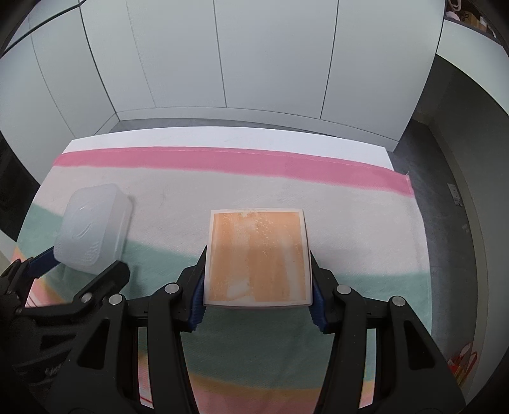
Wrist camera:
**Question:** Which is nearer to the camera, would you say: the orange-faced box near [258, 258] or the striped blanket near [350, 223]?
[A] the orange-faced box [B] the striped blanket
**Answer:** A

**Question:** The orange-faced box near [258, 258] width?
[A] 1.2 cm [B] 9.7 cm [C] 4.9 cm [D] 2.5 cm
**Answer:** C

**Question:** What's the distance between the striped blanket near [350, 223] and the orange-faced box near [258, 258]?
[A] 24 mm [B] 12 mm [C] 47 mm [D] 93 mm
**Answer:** D

